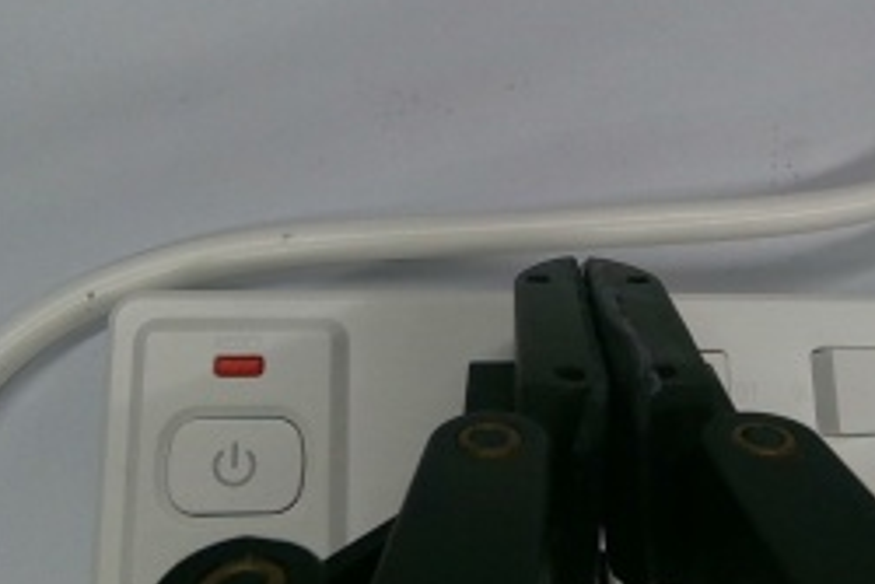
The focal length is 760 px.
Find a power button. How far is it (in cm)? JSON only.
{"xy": [236, 459], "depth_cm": 10.3}
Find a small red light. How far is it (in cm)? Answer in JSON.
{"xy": [232, 365], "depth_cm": 10.6}
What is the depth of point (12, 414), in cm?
12.4
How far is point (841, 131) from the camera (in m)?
0.16
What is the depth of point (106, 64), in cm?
13.7
